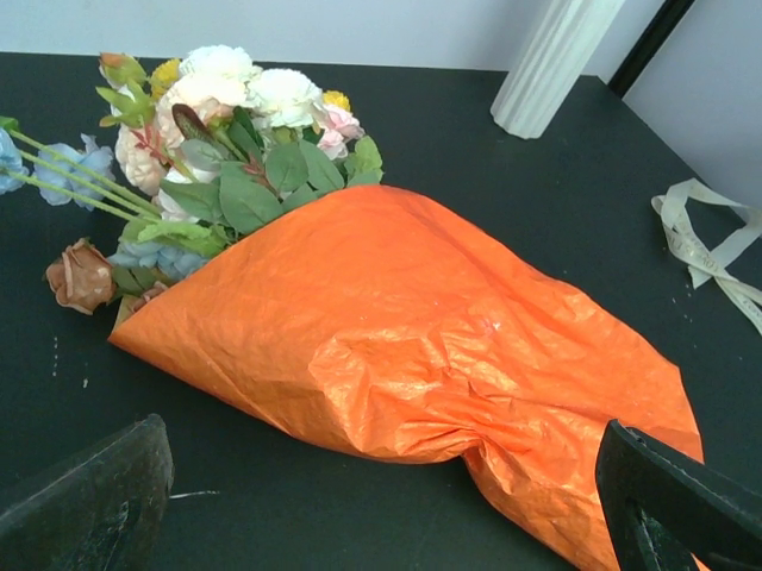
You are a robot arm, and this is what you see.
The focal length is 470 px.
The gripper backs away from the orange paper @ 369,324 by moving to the right.
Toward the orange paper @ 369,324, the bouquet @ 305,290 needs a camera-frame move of 4.1 centimetres to the right, 2.1 centimetres down and 0.4 centimetres back.
